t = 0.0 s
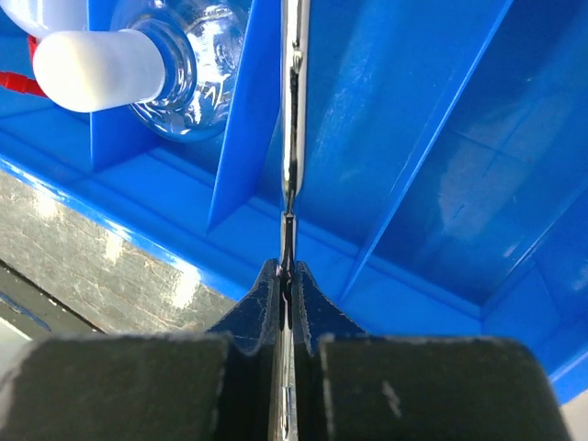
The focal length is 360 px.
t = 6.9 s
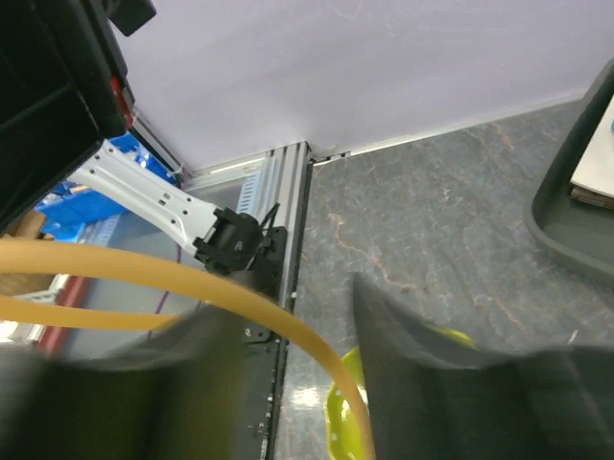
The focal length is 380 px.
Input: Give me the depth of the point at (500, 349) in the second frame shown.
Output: roughly 40.5 cm
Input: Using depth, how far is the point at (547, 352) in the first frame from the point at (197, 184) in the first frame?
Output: roughly 20.5 cm
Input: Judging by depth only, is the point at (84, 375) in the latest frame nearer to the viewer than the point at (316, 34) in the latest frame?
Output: yes
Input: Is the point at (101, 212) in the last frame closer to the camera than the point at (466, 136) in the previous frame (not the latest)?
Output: no
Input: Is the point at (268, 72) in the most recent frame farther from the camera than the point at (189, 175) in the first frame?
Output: yes
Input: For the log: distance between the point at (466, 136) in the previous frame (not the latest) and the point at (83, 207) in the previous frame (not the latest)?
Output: roughly 20.7 cm
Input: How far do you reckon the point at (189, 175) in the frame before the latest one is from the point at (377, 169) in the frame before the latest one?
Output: roughly 12.2 cm
